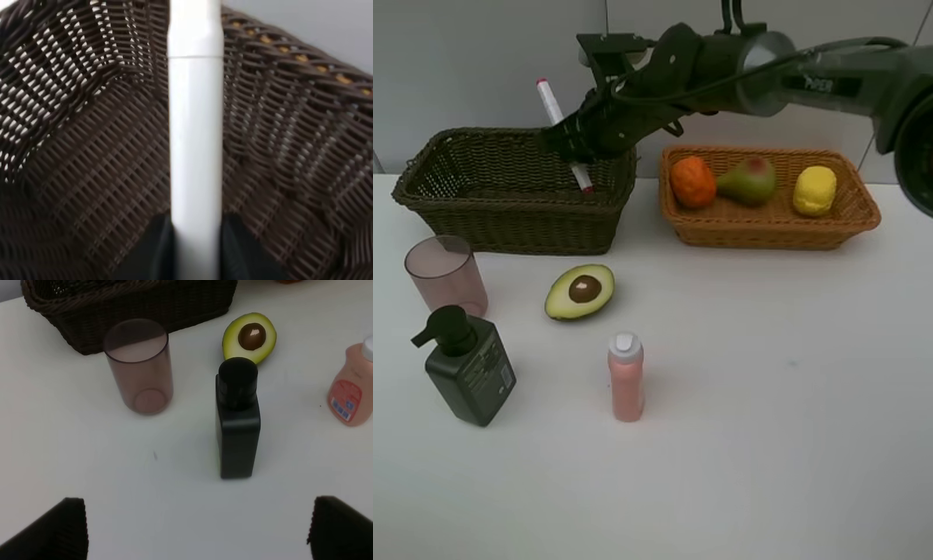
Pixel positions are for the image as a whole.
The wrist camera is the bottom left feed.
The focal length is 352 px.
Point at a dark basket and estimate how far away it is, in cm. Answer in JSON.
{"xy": [129, 304], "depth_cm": 44.7}
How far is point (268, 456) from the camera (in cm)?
39.7
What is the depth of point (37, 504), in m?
0.367
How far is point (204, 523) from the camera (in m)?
0.352
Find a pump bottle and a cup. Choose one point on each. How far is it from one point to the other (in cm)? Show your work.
Pump bottle: pixel (237, 421), depth ≈ 29.4 cm
Cup: pixel (140, 367), depth ≈ 34.8 cm
Gap in the image plane ≈ 10.2 cm
Depth gap = 34.8 − 29.4 = 5.4 cm
Total distance = √(gap in the image plane² + depth gap²) = √(10.2² + 5.4²) = 11.5 cm
